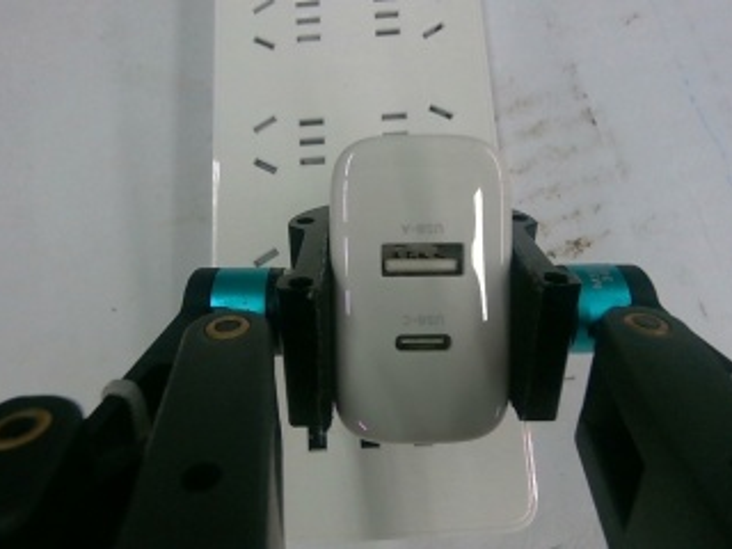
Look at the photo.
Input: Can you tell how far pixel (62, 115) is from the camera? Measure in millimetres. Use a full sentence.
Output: Relative to the camera, pixel (62, 115) sits at a depth of 189 mm.
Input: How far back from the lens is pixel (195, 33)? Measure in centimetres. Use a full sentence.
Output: Looking through the camera, pixel (195, 33) is about 19.3 cm away.
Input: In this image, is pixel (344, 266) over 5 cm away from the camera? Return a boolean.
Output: true
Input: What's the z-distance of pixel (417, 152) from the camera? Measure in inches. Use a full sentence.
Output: Pixel (417, 152) has a depth from the camera of 3.6 in.
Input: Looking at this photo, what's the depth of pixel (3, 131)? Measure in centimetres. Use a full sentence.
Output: Pixel (3, 131) lies at roughly 18.8 cm from the camera.
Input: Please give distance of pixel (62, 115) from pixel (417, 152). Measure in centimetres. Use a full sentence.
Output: The distance of pixel (62, 115) from pixel (417, 152) is about 16.2 cm.
